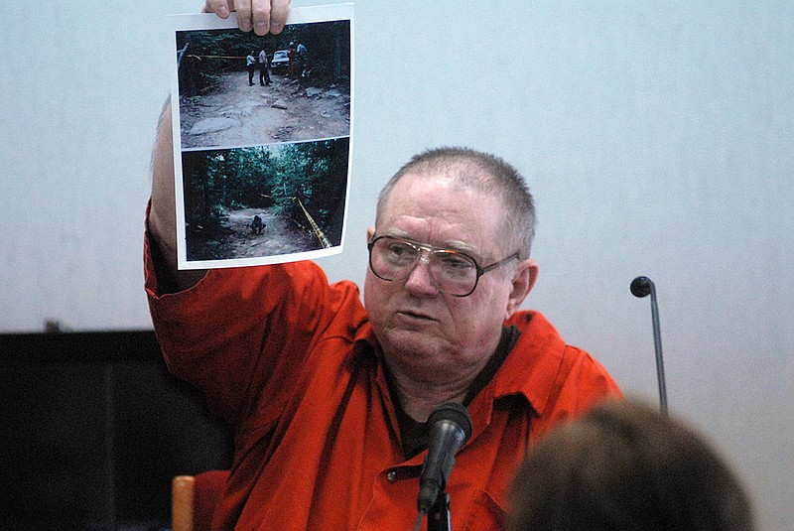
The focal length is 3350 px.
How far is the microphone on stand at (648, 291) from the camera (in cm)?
433.7
